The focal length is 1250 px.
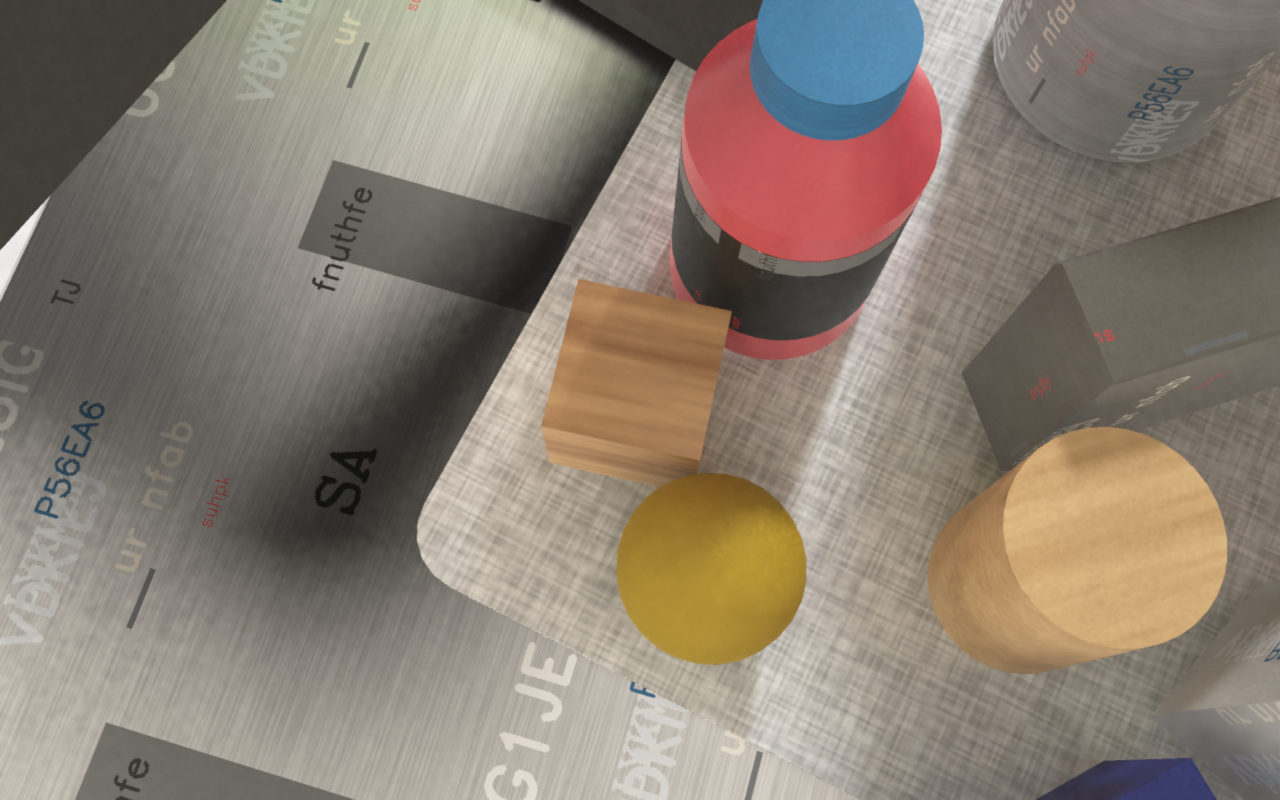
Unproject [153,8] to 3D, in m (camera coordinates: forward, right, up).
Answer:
(0.214, -0.083, 0.067)

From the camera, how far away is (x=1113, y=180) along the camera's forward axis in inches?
13.22

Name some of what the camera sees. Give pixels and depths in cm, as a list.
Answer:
- ball [711, 568]: 26.1 cm
- cylinder [1079, 554]: 24.3 cm

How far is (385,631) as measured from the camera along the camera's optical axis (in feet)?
0.984

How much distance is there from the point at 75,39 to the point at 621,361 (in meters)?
0.128

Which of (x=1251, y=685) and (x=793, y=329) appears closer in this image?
(x=1251, y=685)

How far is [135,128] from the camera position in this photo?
1.105 feet

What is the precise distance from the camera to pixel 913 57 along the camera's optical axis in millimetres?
223

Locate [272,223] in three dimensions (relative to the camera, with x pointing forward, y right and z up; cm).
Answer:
(33.0, -9.7, 4.6)

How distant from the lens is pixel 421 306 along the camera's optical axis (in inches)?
12.74

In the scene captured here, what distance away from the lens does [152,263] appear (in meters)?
0.326

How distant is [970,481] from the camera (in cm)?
31.1

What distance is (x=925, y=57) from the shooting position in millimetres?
345

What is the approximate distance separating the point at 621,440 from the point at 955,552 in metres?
0.079

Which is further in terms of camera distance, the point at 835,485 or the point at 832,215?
the point at 835,485

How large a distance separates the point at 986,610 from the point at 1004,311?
91 millimetres

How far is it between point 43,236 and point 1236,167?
1.040 ft

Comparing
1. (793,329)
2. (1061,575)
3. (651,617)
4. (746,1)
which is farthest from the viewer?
(746,1)
